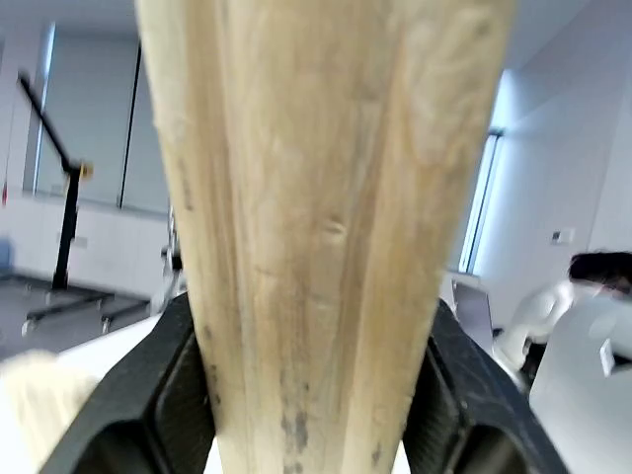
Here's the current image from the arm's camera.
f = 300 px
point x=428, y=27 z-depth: 3.7 cm.
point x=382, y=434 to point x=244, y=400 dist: 3.0 cm.
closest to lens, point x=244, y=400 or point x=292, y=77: Point x=292, y=77.
